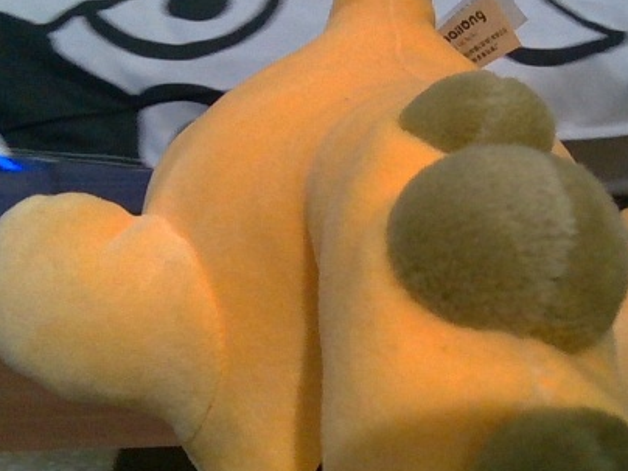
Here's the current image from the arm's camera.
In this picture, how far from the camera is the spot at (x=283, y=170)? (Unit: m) Roughly 0.121 meters from the viewpoint.
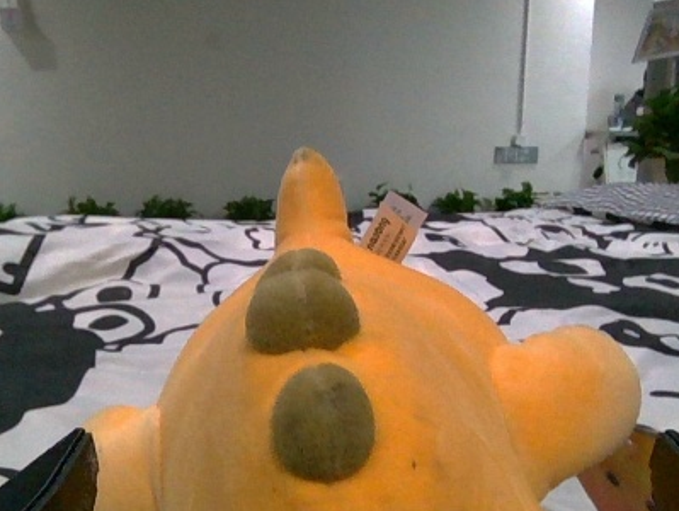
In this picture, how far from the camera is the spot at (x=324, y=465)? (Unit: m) Roughly 0.103 meters from the viewpoint.
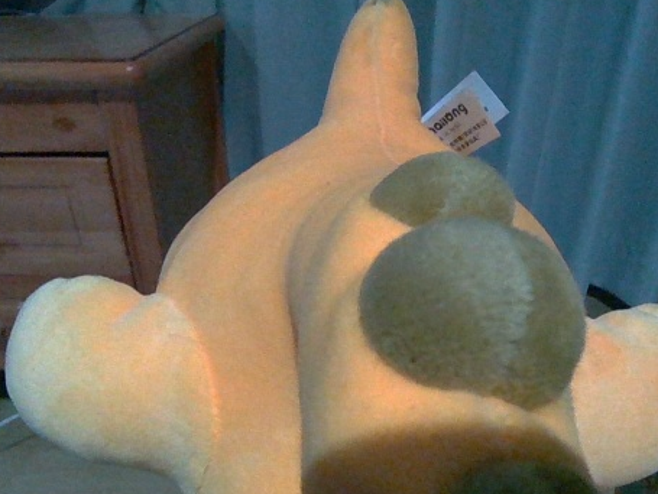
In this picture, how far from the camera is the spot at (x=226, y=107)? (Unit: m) Roughly 0.949 meters from the viewpoint.
